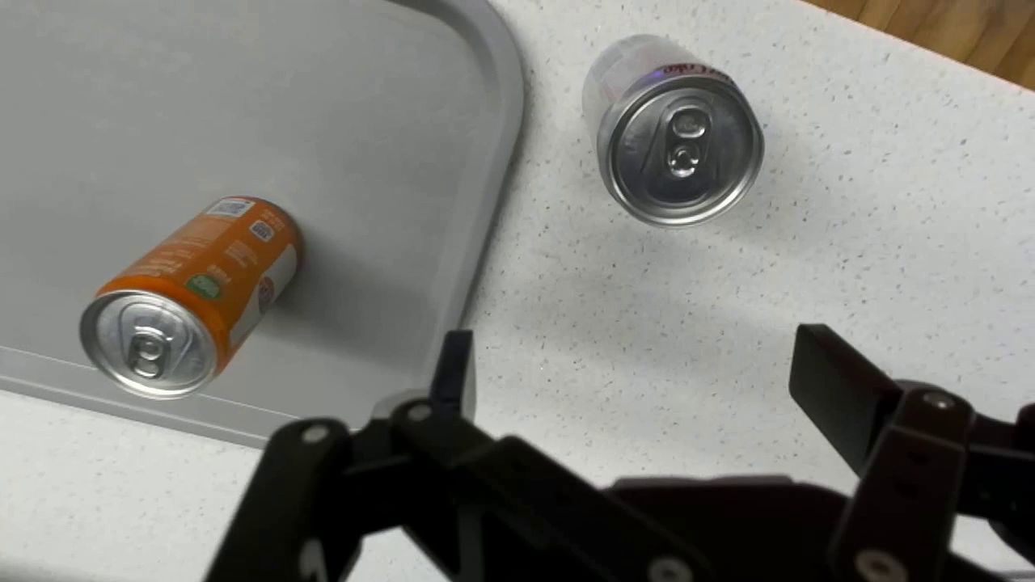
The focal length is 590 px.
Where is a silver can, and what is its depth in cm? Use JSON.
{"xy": [666, 110], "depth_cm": 19.6}
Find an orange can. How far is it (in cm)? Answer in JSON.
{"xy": [174, 314], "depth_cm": 23.5}
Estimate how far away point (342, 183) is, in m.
0.32
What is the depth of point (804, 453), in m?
0.41
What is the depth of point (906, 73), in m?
0.29
